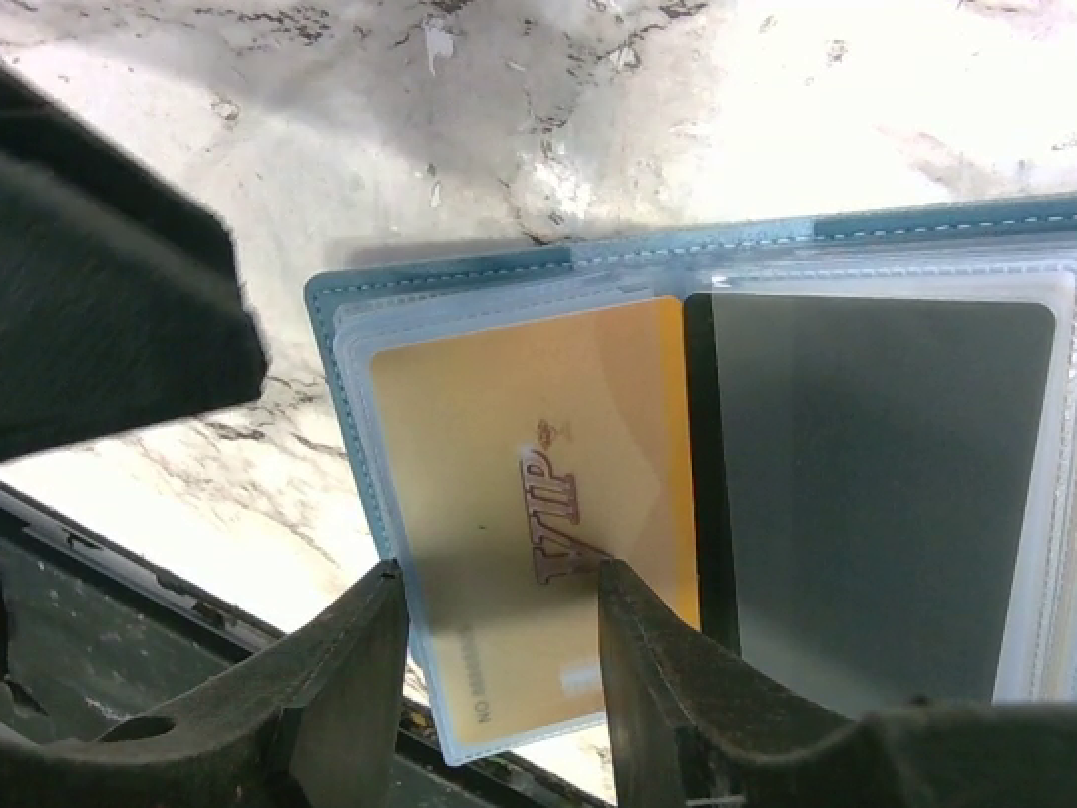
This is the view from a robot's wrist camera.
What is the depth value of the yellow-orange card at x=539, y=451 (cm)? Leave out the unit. 13.8
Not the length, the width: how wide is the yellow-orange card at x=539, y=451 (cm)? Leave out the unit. 5.4
